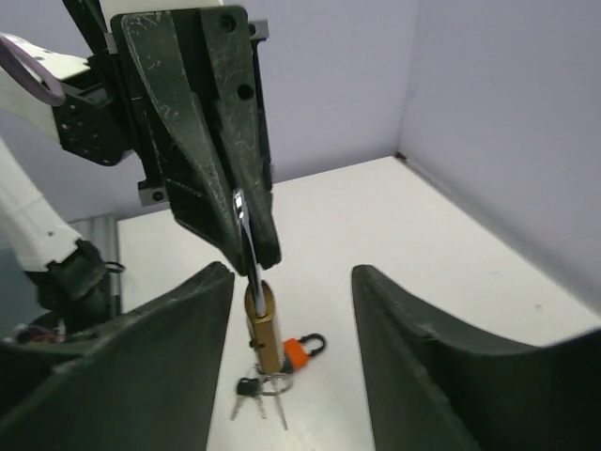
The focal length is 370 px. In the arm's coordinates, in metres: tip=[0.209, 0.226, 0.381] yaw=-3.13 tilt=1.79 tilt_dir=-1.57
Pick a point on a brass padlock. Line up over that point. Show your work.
Brass padlock: pixel (260, 324)
Where the gripper would land: below the picture
Offset right in the picture ≈ -0.012 m
Offset up in the picture ≈ -0.017 m (measured in the arm's xy plane; from this camera angle, the point appears above the landing spot)
Picture right, in the arm's axes = (cos(yaw), sin(yaw)) = (cos(-3.13), sin(-3.13)) = (-1.000, -0.012)
Picture up, in the arm's axes = (-sin(yaw), cos(yaw)) = (0.012, -1.000)
Move = offset right × picture right + offset up × picture up = -0.012 × (-1.000, -0.012) + (-0.017) × (0.012, -1.000) = (0.012, 0.017) m
Target = tip + move = (0.209, 0.226) + (0.012, 0.017) = (0.221, 0.243) m
Length of the move = √(0.012² + 0.017²) = 0.021 m
Lined up already (within 0.02 m)? 0.021 ≥ 0.02, so no
